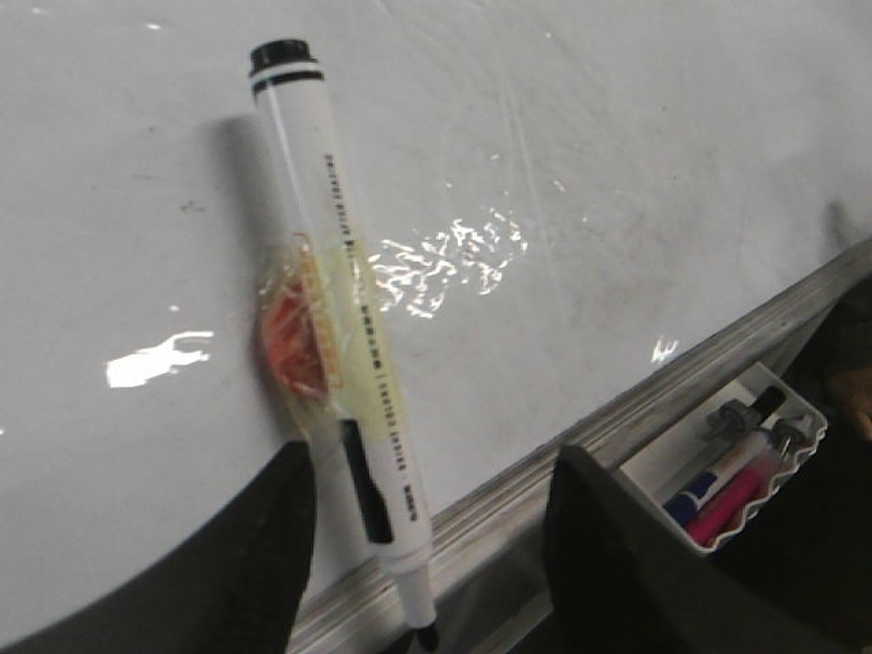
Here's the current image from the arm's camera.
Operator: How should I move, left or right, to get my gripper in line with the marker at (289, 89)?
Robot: Hmm, left.
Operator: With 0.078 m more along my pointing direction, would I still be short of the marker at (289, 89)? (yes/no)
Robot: no
